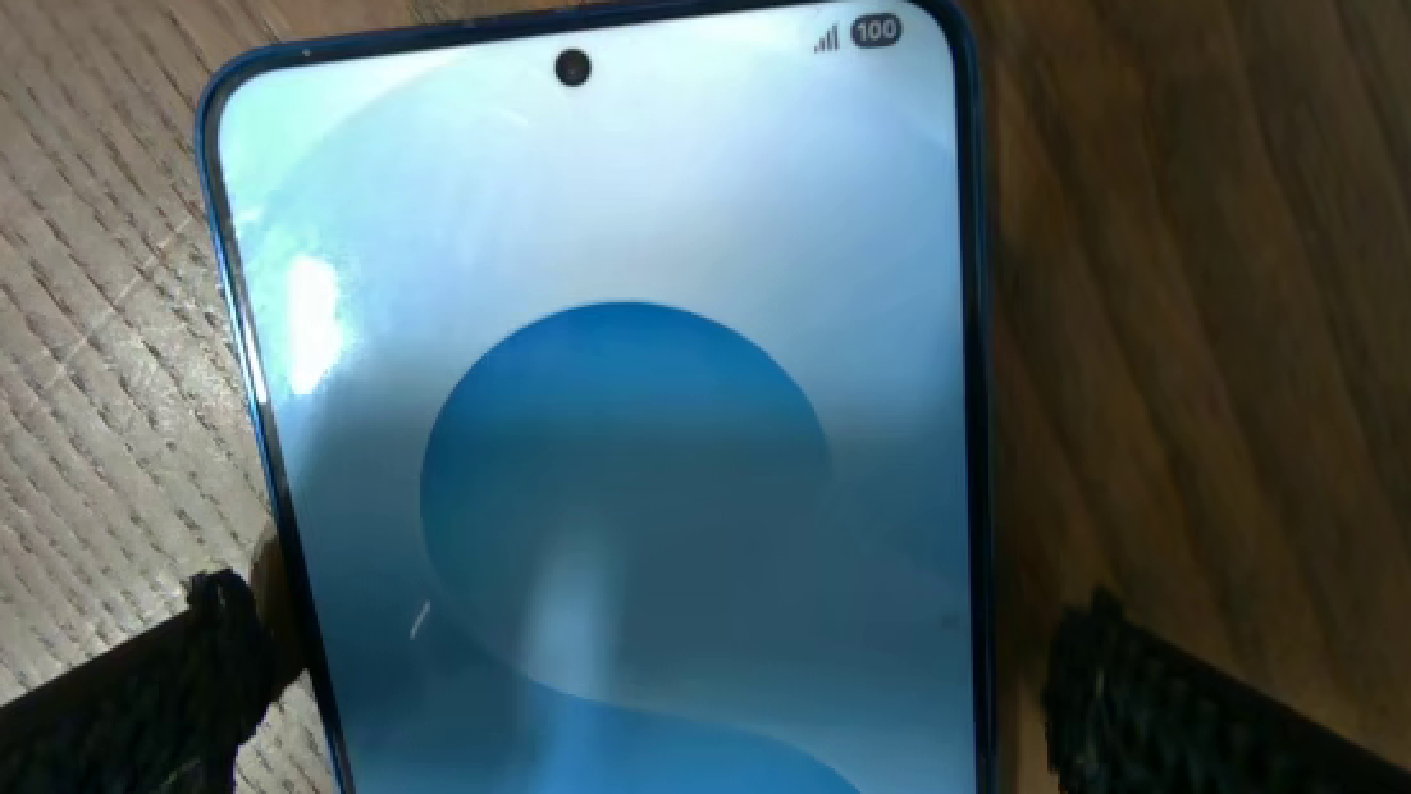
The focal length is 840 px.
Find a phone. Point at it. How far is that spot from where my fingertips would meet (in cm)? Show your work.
Where the fingertips would meet: pixel (648, 659), depth ≈ 9.5 cm
Phone: pixel (595, 224), depth ≈ 8.3 cm
Ahead = object depth − fingertip depth = 8.3 − 9.5 = -1.2 cm
Right of the fingertips ≈ -0.5 cm
Down from the fingertips ≈ -4.8 cm
Straight-line distance = √(ahead² + right² + down²) = √((-1.2)² + (-0.5)² + (-4.8)²) = 5.0 cm
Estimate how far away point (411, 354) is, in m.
0.09
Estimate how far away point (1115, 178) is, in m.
0.09
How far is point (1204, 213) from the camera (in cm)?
9.0
